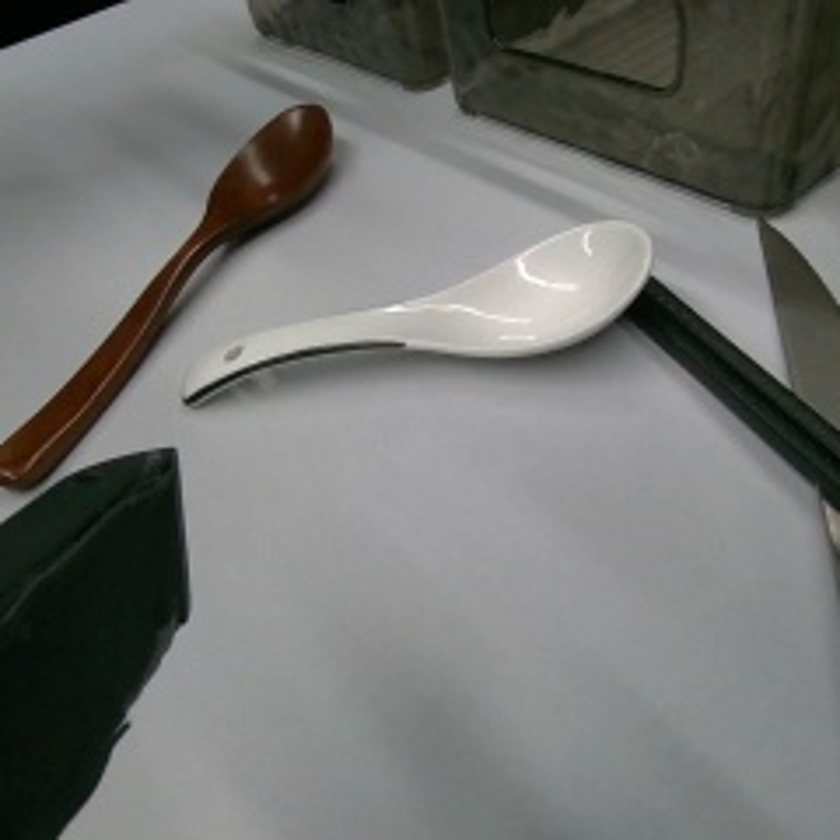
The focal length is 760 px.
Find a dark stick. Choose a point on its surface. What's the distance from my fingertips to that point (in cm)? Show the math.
Where the fingertips would meet: pixel (521, 464), depth ≈ 11.2 cm
Dark stick: pixel (771, 411), depth ≈ 17.3 cm
Forward = object depth - fingertip depth = 17.3 - 11.2 = 6.1 cm
Right of the fingertips ≈ 6.2 cm
Down from the fingertips ≈ -0.9 cm
Total distance = √(forward² + right² + down²) = √(6.1² + 6.2² + (-0.9)²) = 8.7 cm
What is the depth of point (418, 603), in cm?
16.1
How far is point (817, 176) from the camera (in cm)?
23.0
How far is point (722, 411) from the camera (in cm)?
18.1
